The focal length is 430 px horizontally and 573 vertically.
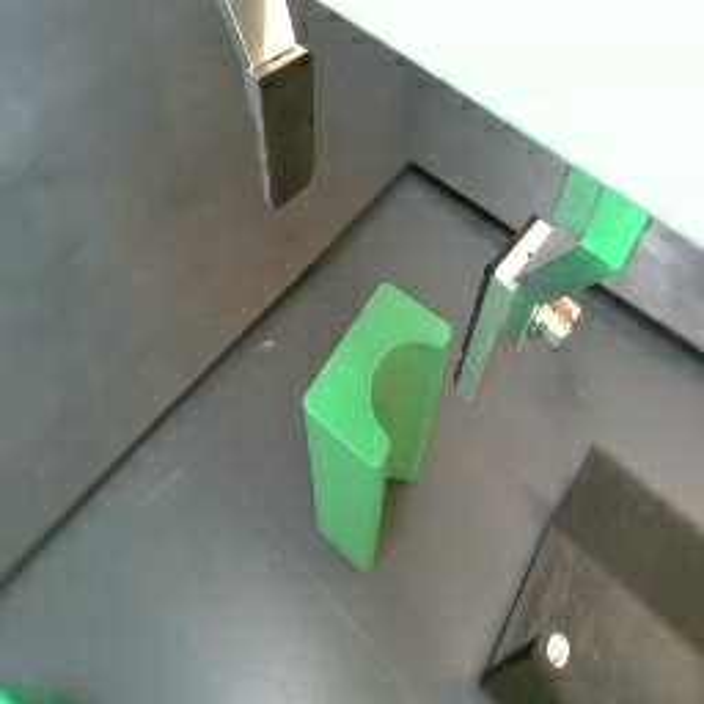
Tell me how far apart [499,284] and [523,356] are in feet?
0.66

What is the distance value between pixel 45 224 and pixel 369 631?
238mm

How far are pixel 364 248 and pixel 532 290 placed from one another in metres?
0.24

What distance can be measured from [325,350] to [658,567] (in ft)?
0.68

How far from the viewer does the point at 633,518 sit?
0.715 feet

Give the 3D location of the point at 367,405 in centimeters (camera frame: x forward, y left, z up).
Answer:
(16.4, -0.9, -1.4)

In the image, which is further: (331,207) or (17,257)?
(331,207)

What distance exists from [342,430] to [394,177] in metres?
0.26

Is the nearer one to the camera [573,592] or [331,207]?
[573,592]

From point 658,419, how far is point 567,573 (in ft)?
0.37

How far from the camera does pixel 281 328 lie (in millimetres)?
308

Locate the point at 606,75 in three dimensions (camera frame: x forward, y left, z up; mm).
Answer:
(60, -37, 30)

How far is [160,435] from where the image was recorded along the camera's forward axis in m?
0.27

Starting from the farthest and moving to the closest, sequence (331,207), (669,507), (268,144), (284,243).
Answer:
(331,207), (284,243), (669,507), (268,144)

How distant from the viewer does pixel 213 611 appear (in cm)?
22.5

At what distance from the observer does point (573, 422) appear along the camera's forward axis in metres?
0.27

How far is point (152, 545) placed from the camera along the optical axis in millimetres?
240

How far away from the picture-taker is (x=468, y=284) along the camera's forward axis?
326 millimetres

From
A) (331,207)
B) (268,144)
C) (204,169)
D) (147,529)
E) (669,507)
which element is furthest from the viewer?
(331,207)

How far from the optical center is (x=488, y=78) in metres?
0.07

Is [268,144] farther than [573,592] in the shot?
No

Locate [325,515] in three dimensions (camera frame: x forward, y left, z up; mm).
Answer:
(221, 9, -62)

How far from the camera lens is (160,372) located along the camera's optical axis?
10.50 inches
